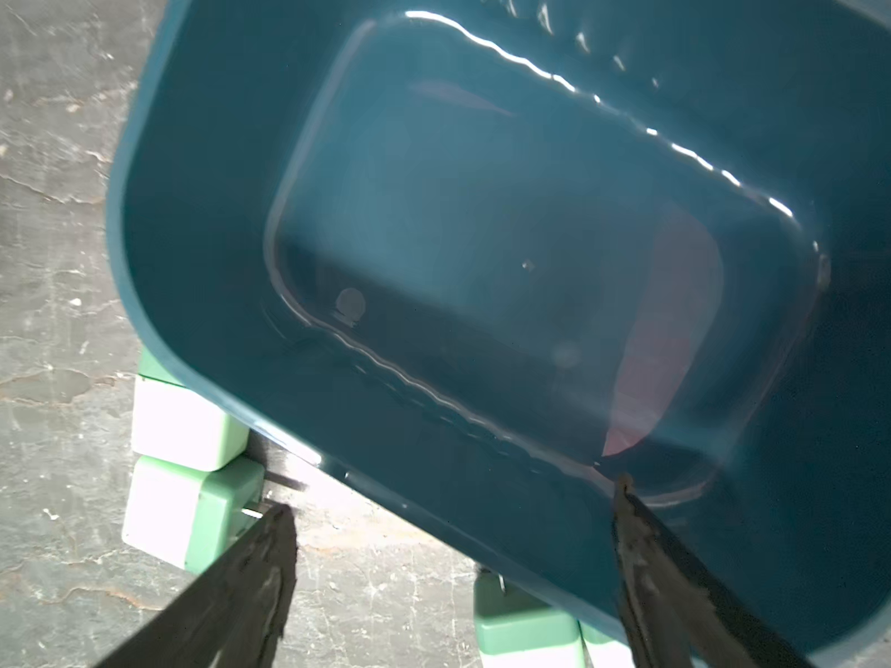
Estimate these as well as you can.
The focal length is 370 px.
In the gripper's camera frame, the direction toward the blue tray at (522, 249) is up.
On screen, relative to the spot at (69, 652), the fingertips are higher.
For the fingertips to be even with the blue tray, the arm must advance 9.8 cm.
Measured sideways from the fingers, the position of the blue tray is 3.0 cm to the right.
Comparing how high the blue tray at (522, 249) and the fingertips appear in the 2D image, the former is higher.
